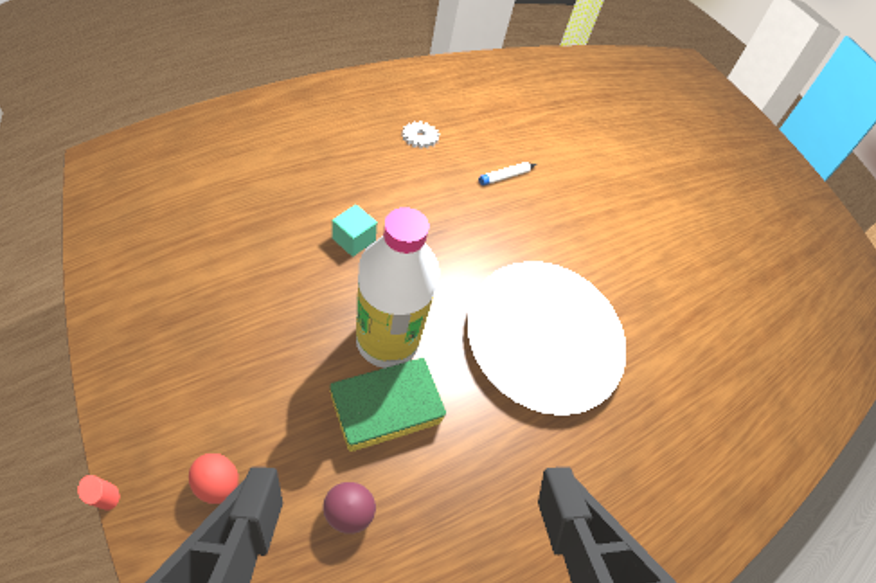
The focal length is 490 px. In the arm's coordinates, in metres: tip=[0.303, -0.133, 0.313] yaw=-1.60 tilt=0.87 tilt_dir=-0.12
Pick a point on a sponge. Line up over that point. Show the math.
Sponge: pixel (387, 403)
Going straight down, the gripper lands at: (369, 544)
Offset right in the picture ~ 0.012 m
Offset up in the picture ~ 0.117 m
Picture right, in the arm's axes = (cos(yaw), sin(yaw)) = (cos(-1.60), sin(-1.60)) = (-0.029, -1.000)
Picture up, in the arm's axes = (-sin(yaw), cos(yaw)) = (1.000, -0.029)
Move = offset right * picture right + offset up * picture up = 0.012 * (-0.029, -1.000) + 0.117 * (1.000, -0.029) = (0.117, -0.015) m
Target = tip + move = (0.303, -0.133) + (0.117, -0.015) = (0.420, -0.148) m
Distance to move = sqrt(0.117**2 + (-0.015)**2) = 0.118 m
Already lined up (within 0.02 m)? 0.118 >= 0.02, so no
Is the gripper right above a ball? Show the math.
Ball: pixel (349, 508)
Going straight down, the gripper lands at: (369, 544)
Offset right in the picture ~ -0.017 m
Offset up in the picture ~ 0.026 m
Picture right, in the arm's axes = (cos(yaw), sin(yaw)) = (cos(-1.60), sin(-1.60)) = (-0.029, -1.000)
Picture up, in the arm's axes = (-sin(yaw), cos(yaw)) = (1.000, -0.029)
Move = offset right * picture right + offset up * picture up = -0.017 * (-0.029, -1.000) + 0.026 * (1.000, -0.029) = (0.026, 0.016) m
Target = tip + move = (0.303, -0.133) + (0.026, 0.016) = (0.329, -0.117) m
Distance to move = sqrt(0.026**2 + 0.016**2) = 0.031 m
Lined up (within 0.02 m)? 0.031 >= 0.02, so no
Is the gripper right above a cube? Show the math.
Cube: pixel (355, 231)
Going straight down, the gripper lands at: (369, 544)
Offset right in the picture ~ -0.028 m
Offset up in the picture ~ 0.297 m
Picture right, in the arm's axes = (cos(yaw), sin(yaw)) = (cos(-1.60), sin(-1.60)) = (-0.029, -1.000)
Picture up, in the arm's axes = (-sin(yaw), cos(yaw)) = (1.000, -0.029)
Move = offset right * picture right + offset up * picture up = -0.028 * (-0.029, -1.000) + 0.297 * (1.000, -0.029) = (0.298, 0.019) m
Target = tip + move = (0.303, -0.133) + (0.298, 0.019) = (0.601, -0.114) m
Distance to move = sqrt(0.298**2 + 0.019**2) = 0.299 m
Lined up (within 0.02 m)? 0.299 >= 0.02, so no
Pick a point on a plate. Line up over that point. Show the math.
Plate: pixel (547, 337)
Going straight down, the gripper lands at: (369, 544)
Offset right in the picture ~ 0.176 m
Offset up in the picture ~ 0.204 m
Picture right, in the arm's axes = (cos(yaw), sin(yaw)) = (cos(-1.60), sin(-1.60)) = (-0.029, -1.000)
Picture up, in the arm's axes = (-sin(yaw), cos(yaw)) = (1.000, -0.029)
Move = offset right * picture right + offset up * picture up = 0.176 * (-0.029, -1.000) + 0.204 * (1.000, -0.029) = (0.199, -0.182) m
Target = tip + move = (0.303, -0.133) + (0.199, -0.182) = (0.502, -0.315) m
Distance to move = sqrt(0.199**2 + (-0.182)**2) = 0.270 m
Already lined up (within 0.02 m)? 0.270 >= 0.02, so no
